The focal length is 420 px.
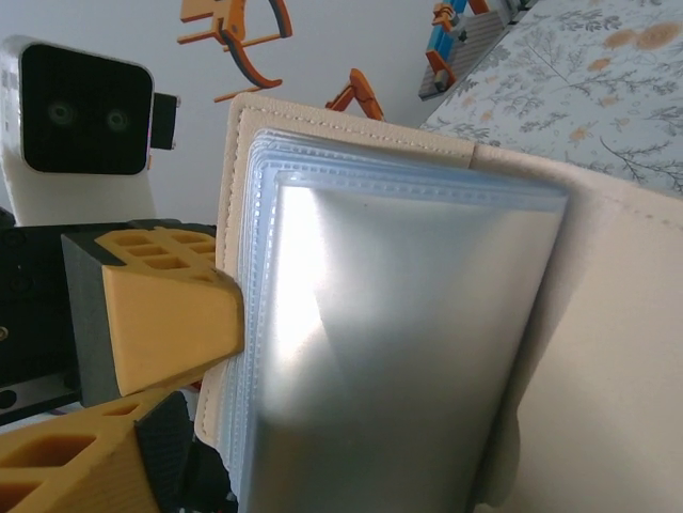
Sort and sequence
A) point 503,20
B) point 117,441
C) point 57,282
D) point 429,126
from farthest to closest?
point 503,20, point 429,126, point 57,282, point 117,441

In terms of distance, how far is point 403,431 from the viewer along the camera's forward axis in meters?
0.088

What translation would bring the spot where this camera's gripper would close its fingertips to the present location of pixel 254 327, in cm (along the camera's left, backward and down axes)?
(2.1, -0.6, -1.7)

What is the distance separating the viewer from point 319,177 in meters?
0.080

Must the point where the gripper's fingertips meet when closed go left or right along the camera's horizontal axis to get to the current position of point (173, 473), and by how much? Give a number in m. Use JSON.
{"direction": "left", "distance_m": 0.036}

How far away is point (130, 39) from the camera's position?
51.9 centimetres

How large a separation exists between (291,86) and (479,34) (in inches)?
13.57

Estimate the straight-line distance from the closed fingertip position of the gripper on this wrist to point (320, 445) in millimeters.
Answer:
9

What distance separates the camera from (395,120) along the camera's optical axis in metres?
0.719

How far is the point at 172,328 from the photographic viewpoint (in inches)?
4.31

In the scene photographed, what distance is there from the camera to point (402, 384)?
0.085 meters

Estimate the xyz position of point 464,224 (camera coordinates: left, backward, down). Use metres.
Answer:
(-0.022, -0.076, -0.006)

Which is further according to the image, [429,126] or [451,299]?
[429,126]

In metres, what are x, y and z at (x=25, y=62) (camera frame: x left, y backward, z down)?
(0.099, -0.130, -0.060)

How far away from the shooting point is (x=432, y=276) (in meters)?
0.079

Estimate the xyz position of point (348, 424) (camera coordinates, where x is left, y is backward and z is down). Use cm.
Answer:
(-0.1, -8.9, 3.6)

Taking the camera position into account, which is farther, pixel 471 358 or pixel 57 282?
pixel 57 282

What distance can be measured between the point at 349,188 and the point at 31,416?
0.472ft

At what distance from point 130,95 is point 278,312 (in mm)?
116

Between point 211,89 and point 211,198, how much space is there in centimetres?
15.7

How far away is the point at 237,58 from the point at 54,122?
496 millimetres

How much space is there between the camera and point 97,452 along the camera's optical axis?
65 mm

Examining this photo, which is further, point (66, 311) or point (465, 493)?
point (66, 311)

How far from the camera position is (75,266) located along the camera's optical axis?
4.94 inches

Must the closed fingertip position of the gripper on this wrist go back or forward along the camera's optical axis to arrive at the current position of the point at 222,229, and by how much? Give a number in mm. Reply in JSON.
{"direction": "forward", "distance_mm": 23}

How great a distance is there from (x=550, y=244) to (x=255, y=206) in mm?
61

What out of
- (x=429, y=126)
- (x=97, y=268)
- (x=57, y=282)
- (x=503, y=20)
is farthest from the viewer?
(x=503, y=20)
